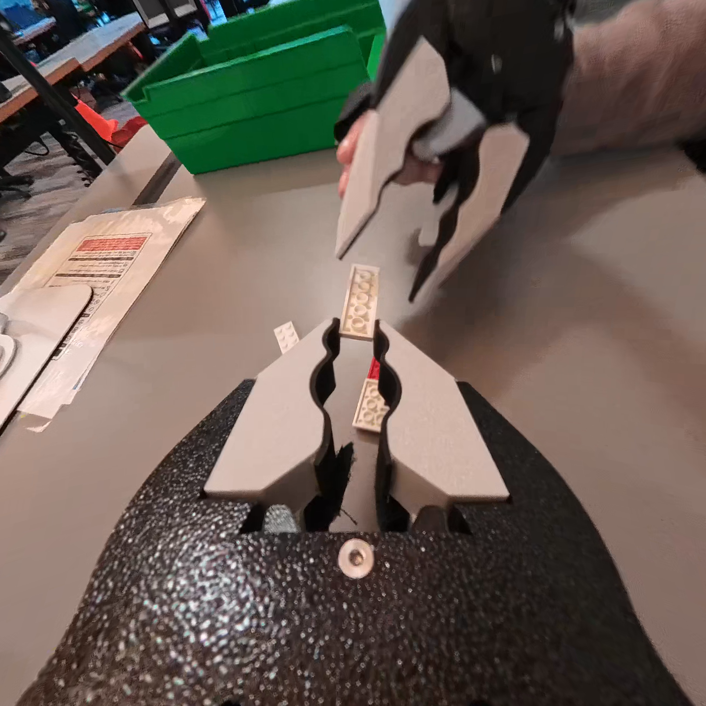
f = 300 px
1. What is the depth value of the grey table at column 214, row 343 (cm)? Reply in plain English.
The depth is 25.4 cm.
2. Give me the range from the camera to the spot at column 21, row 522. I need it in cm. Reply in plain English.
20.9 cm or so.
3. So how far away from us is the spot at column 459, row 359 in this picture (cm)? Reply in plain English.
That's 19.6 cm.
4. Estimate how far from the lens the long white plate at column 361, row 298 is. I need it in cm. Reply in plain English.
14.9 cm.
